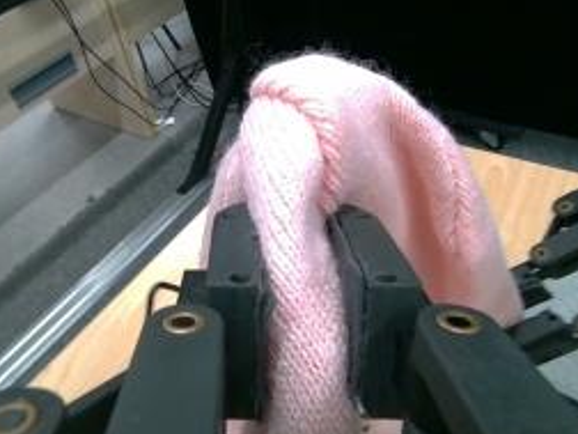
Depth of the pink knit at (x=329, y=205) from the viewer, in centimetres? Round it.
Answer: Maybe 10 cm.
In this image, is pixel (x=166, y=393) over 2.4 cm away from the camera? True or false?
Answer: true
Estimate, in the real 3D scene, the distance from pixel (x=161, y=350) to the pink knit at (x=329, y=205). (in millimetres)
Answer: That's roughly 50 mm.
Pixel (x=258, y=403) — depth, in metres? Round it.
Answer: Looks like 0.08 m.
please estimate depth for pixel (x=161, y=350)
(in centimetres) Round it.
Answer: Pixel (x=161, y=350) sits about 6 cm away.
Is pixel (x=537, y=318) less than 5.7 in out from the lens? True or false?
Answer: false
